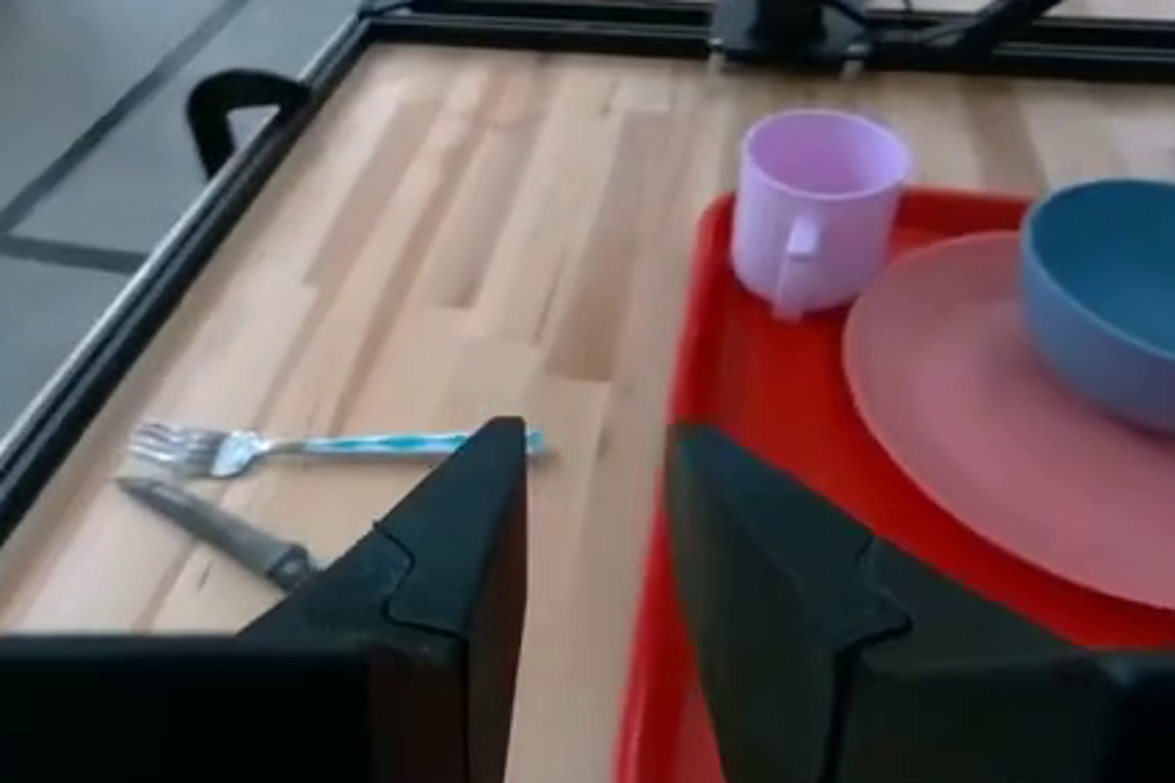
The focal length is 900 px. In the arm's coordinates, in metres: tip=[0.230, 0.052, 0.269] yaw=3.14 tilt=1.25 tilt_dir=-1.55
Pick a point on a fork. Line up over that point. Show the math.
Fork: pixel (211, 453)
Spot straight below the gripper: below the picture
Offset right in the picture ≈ -0.196 m
Offset up in the picture ≈ 0.246 m
Picture right, in the arm's axes = (cos(yaw), sin(yaw)) = (cos(3.14), sin(3.14)) = (-1.000, 0.002)
Picture up, in the arm's axes = (-sin(yaw), cos(yaw)) = (-0.002, -1.000)
Move = offset right × picture right + offset up × picture up = -0.196 × (-1.000, 0.002) + 0.246 × (-0.002, -1.000) = (0.196, -0.246) m
Goal = tip + move = (0.230, 0.052) + (0.196, -0.246) = (0.426, -0.194) m
Distance to move = √(0.196² + (-0.246)²) = 0.315 m
Lined up already (within 0.02 m)? 0.315 ≥ 0.02, so no
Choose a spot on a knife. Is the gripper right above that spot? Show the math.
Knife: pixel (274, 555)
Spot straight below the gripper: below the picture
Offset right in the picture ≈ -0.148 m
Offset up in the picture ≈ 0.180 m
Picture right, in the arm's axes = (cos(yaw), sin(yaw)) = (cos(3.14), sin(3.14)) = (-1.000, 0.002)
Picture up, in the arm's axes = (-sin(yaw), cos(yaw)) = (-0.002, -1.000)
Move = offset right × picture right + offset up × picture up = -0.148 × (-1.000, 0.002) + 0.180 × (-0.002, -1.000) = (0.148, -0.180) m
Goal = tip + move = (0.230, 0.052) + (0.148, -0.180) = (0.378, -0.128) m
Distance to move = √(0.148² + (-0.180)²) = 0.233 m
Lined up (within 0.02 m)? 0.233 ≥ 0.02, so no
